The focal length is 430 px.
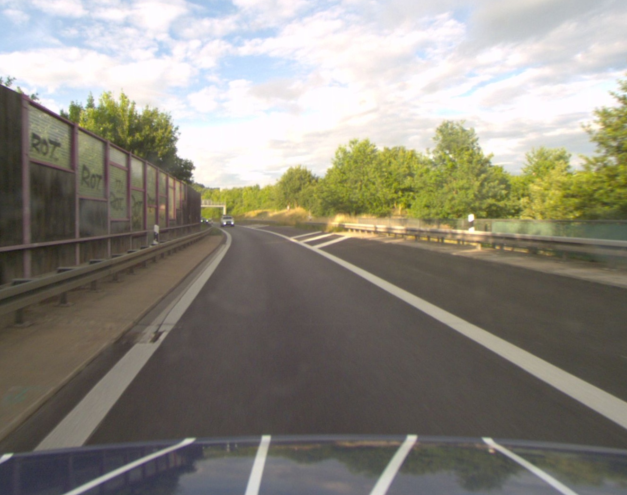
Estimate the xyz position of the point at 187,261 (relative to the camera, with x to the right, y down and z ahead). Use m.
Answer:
(-4.52, 0.48, 14.77)

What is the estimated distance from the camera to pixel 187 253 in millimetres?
17605

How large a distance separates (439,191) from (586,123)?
18.7 m

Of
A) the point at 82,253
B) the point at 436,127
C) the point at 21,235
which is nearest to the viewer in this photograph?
the point at 21,235

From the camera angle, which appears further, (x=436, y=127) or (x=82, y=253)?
(x=436, y=127)

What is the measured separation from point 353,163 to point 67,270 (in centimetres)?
3993

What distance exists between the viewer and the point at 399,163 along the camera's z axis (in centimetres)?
6180

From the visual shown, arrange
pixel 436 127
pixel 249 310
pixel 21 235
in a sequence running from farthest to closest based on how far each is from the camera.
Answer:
1. pixel 436 127
2. pixel 249 310
3. pixel 21 235

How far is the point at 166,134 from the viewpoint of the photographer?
24.8 meters

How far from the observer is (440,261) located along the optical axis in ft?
39.6

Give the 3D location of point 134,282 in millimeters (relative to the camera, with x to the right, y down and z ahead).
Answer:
(-4413, 851, 10077)

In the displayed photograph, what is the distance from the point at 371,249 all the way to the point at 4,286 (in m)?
12.4

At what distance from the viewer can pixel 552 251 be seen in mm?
12390

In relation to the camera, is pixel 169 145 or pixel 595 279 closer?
pixel 595 279

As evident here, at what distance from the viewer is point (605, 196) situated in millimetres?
13530

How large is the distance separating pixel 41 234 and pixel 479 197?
29.9 metres

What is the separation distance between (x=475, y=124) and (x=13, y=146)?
32.8 m

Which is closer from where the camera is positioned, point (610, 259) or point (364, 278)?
point (364, 278)

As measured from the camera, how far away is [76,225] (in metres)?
8.35

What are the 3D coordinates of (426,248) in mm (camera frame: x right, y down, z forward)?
(3899, -26, 16103)

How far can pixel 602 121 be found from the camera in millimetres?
14132

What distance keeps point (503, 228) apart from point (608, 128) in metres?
3.93

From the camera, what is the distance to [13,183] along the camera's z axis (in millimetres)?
5969
